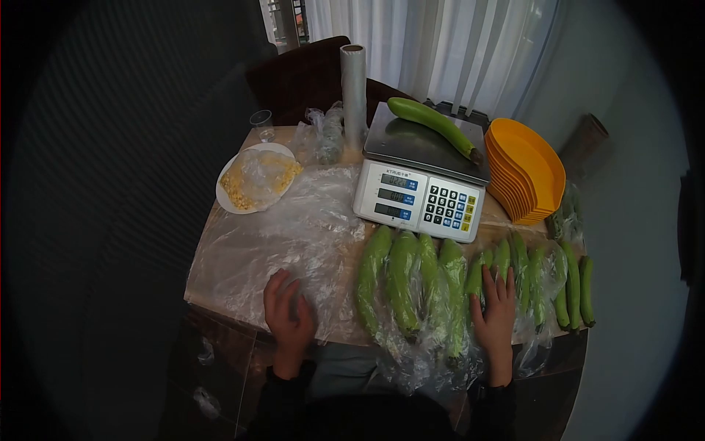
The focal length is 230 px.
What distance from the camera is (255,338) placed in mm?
1068

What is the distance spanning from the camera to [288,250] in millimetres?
488

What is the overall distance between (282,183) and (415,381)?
536 millimetres

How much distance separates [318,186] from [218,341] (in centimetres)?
111.7

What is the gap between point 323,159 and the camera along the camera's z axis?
544 millimetres

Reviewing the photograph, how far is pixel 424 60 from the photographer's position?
54.76 inches

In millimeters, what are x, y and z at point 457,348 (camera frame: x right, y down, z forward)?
(200, 227, 350)

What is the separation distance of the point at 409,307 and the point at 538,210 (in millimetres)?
389

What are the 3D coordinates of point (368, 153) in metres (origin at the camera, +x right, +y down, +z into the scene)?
(0.037, -0.158, 0.465)

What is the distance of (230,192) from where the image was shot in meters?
0.516

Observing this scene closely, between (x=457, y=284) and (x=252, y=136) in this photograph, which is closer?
(x=457, y=284)

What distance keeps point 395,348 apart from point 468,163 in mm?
410

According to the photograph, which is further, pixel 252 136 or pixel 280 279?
pixel 252 136

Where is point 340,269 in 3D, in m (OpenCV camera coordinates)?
(-0.022, 0.087, 0.467)

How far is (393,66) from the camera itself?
1.527 metres

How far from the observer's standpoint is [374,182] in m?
0.472

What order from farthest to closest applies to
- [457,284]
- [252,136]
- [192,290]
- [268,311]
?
[252,136] → [192,290] → [457,284] → [268,311]

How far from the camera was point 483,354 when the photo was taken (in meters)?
0.336

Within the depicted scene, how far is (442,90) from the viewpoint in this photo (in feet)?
5.321

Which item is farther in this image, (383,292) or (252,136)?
(252,136)

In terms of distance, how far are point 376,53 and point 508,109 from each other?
1276 millimetres

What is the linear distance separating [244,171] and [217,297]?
11.57 inches

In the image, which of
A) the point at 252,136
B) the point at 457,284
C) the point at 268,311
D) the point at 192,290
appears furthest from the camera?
the point at 252,136
